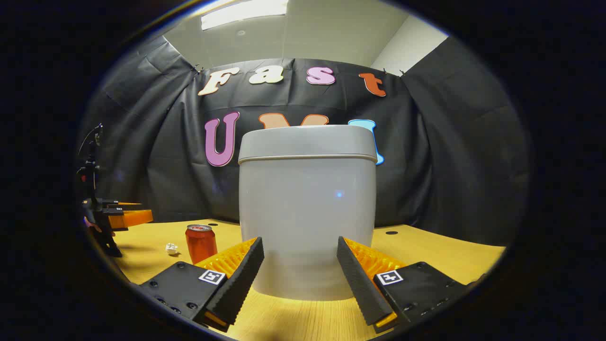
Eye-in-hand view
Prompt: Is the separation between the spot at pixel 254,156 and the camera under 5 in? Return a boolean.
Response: False

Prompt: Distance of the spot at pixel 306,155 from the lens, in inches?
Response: 6.8 in

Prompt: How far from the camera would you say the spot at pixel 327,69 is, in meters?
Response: 0.784 m

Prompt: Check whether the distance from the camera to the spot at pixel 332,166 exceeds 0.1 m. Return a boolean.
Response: True

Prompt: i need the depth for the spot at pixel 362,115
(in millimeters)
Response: 745 mm

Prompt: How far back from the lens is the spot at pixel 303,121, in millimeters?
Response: 701 mm

